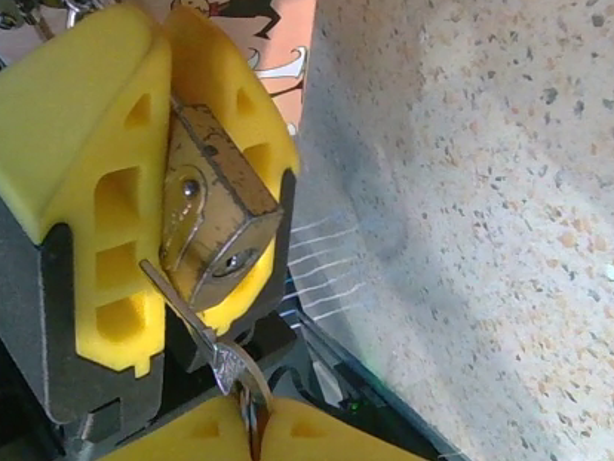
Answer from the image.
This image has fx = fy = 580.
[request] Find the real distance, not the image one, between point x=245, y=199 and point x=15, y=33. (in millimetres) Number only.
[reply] 79
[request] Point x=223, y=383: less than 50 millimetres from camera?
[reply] no
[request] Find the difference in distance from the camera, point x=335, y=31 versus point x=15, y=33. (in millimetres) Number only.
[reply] 103
